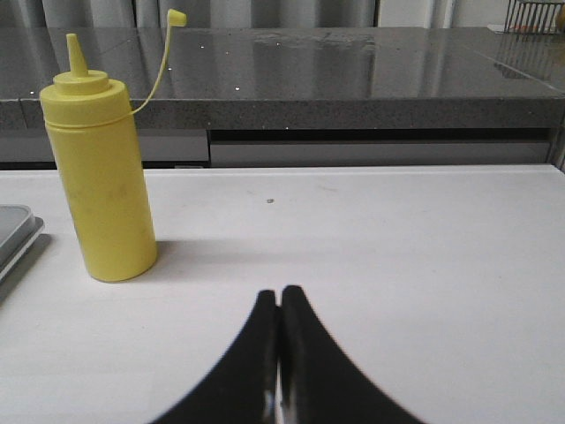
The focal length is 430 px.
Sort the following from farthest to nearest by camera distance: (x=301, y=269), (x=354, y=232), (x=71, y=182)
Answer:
(x=354, y=232)
(x=301, y=269)
(x=71, y=182)

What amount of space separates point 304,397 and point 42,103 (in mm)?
313

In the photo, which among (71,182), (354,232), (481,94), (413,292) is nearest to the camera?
(71,182)

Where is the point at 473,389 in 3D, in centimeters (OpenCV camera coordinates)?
(12.8, 12.3, 28.9)

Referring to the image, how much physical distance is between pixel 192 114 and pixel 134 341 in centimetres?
30.7

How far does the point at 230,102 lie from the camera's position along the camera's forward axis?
21.26 inches

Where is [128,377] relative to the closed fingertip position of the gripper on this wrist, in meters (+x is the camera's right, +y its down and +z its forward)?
(-0.107, 0.088, 0.184)

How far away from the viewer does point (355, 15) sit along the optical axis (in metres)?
1.106

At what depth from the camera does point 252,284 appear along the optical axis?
15.07 inches

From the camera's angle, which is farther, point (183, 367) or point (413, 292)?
point (413, 292)

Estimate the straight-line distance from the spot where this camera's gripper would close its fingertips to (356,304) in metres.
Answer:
0.256

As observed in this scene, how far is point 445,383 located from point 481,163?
39.0 cm

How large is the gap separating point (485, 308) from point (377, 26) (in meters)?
0.922

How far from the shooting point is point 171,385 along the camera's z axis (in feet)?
0.965

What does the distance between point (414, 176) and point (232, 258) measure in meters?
0.280

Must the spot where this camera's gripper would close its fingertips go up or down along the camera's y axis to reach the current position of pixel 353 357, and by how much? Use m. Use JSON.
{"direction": "down", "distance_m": 0.079}

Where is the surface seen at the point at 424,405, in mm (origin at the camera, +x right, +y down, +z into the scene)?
(92, 130, 279)

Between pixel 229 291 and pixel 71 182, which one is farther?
pixel 229 291

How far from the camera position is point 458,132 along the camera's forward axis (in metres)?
0.593

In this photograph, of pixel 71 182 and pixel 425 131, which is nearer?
pixel 71 182

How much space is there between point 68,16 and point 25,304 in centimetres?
94.5

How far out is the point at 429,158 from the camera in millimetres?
596

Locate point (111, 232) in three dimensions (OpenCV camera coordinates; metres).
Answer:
(-0.138, 0.025, 0.359)

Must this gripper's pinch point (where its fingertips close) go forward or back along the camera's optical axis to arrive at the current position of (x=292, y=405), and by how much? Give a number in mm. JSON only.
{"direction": "back", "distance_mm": 34}

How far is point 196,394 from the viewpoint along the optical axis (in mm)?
68

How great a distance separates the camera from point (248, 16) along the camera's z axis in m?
1.086

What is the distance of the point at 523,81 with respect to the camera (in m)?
0.606
